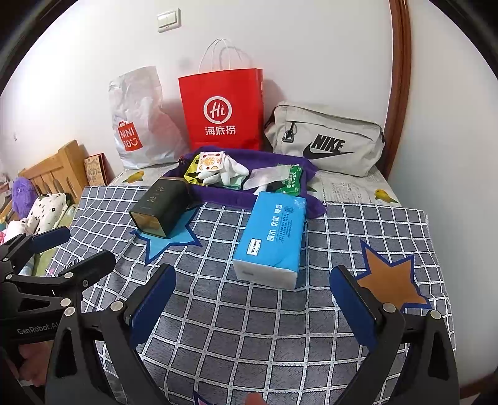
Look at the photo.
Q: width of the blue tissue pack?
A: about 84 mm
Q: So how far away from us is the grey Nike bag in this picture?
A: about 463 mm
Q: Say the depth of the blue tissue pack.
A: about 250 mm
